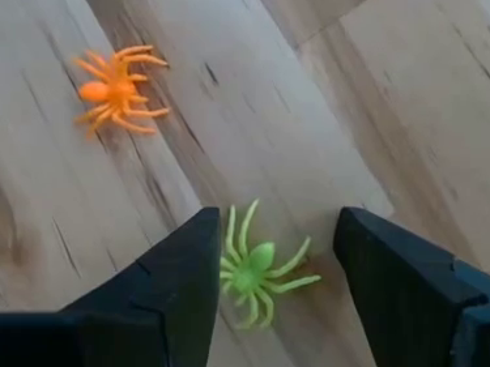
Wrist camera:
In image coordinates where y increases downward, which object has the bigger y value: the green spider at pixel (x=260, y=269) or the orange spider at pixel (x=116, y=89)?
=> the green spider
Assuming grippers parked at each side edge of the image and the closer one picks things up, will the left gripper pick up the orange spider at pixel (x=116, y=89)?
=> yes
If the orange spider at pixel (x=116, y=89) rolls and bumps the green spider at pixel (x=260, y=269), does the green spider at pixel (x=260, y=269) get pushed left or right as the camera sees it?
=> right
